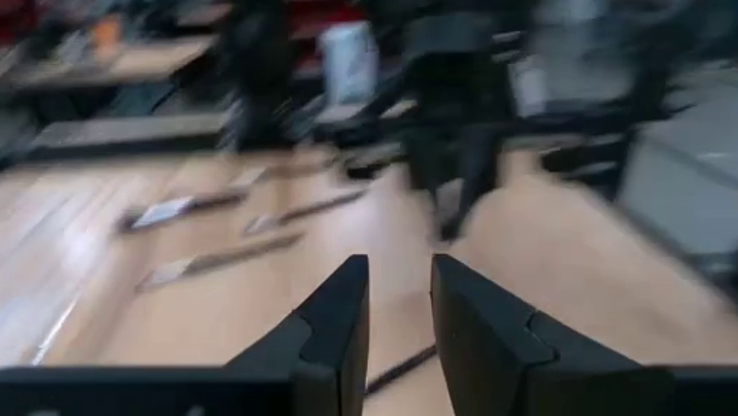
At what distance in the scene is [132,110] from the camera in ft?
6.55

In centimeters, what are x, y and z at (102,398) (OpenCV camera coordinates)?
(-2.0, 1.4, 3.4)

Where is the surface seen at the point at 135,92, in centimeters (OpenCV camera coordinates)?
(-103.0, -50.7, 198.7)

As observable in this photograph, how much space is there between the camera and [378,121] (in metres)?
0.33

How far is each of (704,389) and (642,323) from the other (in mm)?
344

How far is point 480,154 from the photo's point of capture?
302mm

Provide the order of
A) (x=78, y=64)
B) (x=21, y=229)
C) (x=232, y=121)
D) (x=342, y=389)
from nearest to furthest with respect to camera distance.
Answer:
(x=342, y=389) → (x=21, y=229) → (x=232, y=121) → (x=78, y=64)

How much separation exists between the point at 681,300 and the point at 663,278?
0.087 feet

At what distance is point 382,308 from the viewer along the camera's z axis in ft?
1.15

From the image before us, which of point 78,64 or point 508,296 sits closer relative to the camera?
point 508,296

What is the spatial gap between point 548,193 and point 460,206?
0.860ft

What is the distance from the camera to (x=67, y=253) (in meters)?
0.43

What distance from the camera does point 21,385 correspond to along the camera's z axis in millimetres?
34

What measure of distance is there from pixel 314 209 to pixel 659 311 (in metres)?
0.32

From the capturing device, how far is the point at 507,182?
0.54 metres

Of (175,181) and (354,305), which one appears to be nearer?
(354,305)

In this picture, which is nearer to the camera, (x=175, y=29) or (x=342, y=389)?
(x=342, y=389)

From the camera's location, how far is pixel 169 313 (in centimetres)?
35.1

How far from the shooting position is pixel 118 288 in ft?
1.25

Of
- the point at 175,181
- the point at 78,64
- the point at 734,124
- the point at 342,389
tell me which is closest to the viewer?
the point at 342,389

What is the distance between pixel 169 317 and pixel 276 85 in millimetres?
375

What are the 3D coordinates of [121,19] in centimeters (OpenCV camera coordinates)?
(-116.2, -88.6, 209.9)

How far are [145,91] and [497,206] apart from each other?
195.7 cm
